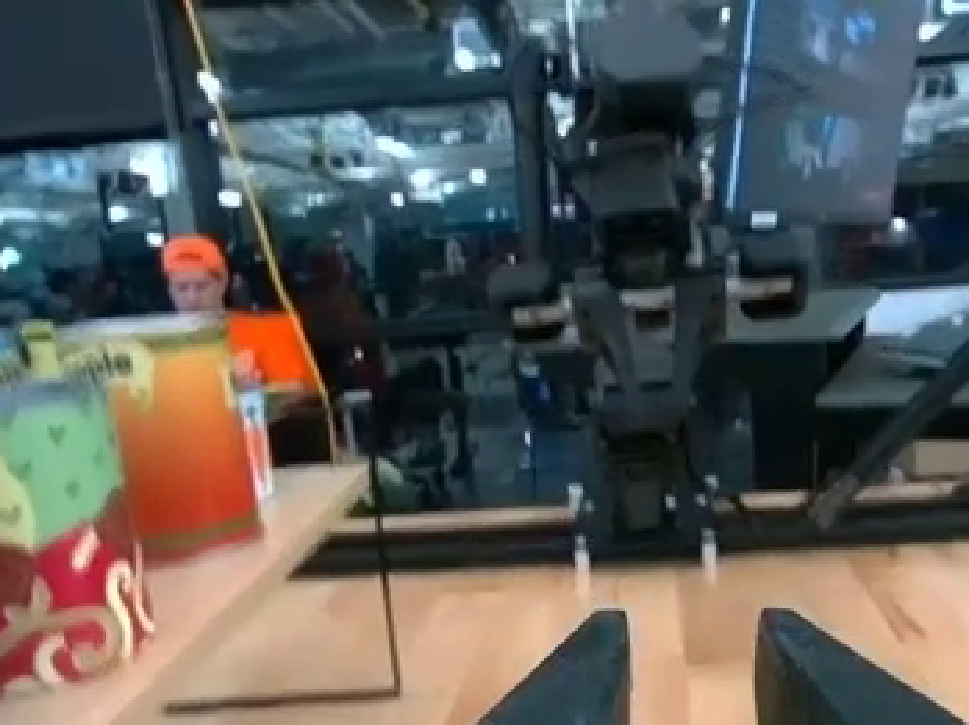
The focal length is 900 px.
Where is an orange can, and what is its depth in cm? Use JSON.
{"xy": [148, 354], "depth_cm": 35.5}
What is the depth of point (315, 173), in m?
3.293
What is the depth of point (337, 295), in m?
3.399
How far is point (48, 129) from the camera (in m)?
2.999
